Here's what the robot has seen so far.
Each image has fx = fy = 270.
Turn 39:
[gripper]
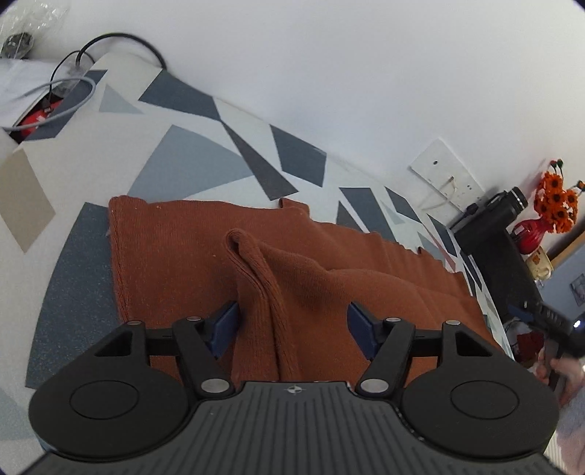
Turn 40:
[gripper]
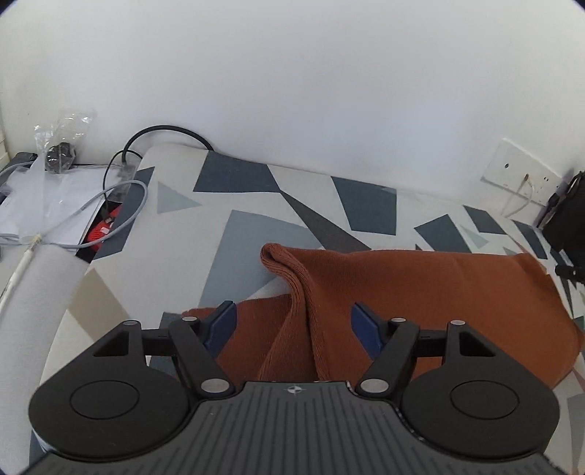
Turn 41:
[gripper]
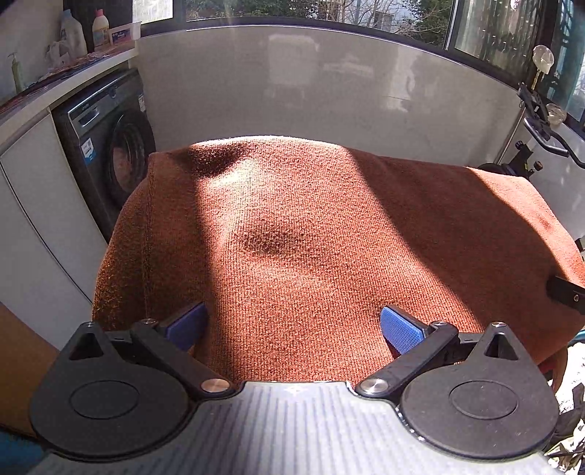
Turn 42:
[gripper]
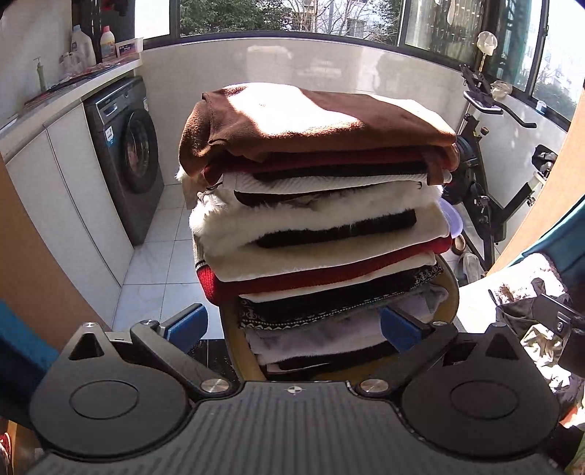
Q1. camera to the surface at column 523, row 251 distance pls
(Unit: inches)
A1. 30.3

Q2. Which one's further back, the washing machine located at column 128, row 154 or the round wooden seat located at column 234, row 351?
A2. washing machine

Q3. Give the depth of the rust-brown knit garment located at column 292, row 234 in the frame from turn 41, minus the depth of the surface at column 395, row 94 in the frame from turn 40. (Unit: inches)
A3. -5.8

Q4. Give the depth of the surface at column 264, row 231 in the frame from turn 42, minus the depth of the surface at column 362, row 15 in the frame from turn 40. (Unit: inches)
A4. 6.7

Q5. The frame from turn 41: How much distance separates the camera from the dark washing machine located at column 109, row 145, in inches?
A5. 33.5

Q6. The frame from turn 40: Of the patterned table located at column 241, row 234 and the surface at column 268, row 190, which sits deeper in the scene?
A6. surface at column 268, row 190

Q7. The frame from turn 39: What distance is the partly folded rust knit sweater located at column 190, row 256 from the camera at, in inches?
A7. 6.7

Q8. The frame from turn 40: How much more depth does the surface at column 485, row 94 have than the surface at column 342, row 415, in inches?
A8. 10.1

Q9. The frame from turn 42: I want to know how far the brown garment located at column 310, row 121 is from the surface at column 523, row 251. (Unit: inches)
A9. 38.0

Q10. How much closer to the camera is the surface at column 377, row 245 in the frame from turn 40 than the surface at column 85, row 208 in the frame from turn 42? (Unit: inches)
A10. 21.3

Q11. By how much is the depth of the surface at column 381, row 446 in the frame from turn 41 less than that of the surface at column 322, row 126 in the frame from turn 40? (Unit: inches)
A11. 12.3

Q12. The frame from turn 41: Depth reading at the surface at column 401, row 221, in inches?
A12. 7.6

